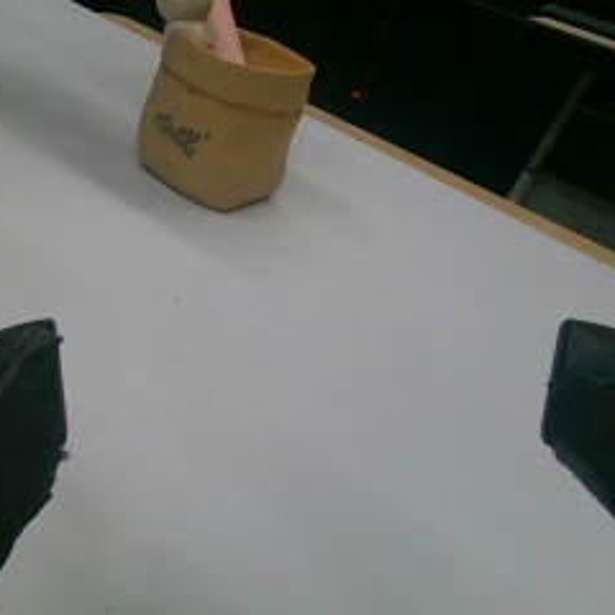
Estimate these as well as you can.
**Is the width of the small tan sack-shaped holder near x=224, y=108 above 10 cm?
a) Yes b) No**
b)

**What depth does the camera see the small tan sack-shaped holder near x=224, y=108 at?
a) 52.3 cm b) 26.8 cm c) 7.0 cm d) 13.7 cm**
b)

